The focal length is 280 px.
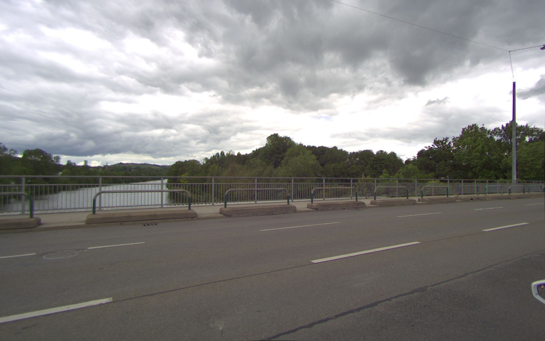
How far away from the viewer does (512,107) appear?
31487 mm

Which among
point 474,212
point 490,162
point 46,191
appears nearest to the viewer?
point 46,191

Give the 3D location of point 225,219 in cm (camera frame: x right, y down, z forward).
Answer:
(-159, 146, 903)

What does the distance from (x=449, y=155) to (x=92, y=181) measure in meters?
72.6

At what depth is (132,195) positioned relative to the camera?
11.6 metres

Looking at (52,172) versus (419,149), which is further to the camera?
(419,149)

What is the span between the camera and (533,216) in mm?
9887

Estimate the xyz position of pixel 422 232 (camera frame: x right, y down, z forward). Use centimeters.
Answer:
(361, 142, 683)

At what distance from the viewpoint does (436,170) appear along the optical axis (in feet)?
200

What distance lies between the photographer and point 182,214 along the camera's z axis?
9.61 m

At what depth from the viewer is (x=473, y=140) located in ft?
197

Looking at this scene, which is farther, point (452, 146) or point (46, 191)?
point (452, 146)

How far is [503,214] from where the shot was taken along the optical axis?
10591mm

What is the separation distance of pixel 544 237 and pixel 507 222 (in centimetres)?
181

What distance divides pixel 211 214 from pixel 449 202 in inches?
537

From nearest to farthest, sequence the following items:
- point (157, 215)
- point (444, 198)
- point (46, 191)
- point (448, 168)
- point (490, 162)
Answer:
1. point (157, 215)
2. point (46, 191)
3. point (444, 198)
4. point (490, 162)
5. point (448, 168)

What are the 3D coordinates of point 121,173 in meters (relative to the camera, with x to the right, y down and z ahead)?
(-6.19, 0.03, 11.33)

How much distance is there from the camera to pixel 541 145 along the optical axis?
53086 mm

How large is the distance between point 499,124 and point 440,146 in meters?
13.1

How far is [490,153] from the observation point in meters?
58.9

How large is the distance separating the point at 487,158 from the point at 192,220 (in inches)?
2714

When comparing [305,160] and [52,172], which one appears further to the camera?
[305,160]

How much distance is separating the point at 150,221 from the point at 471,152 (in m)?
67.0
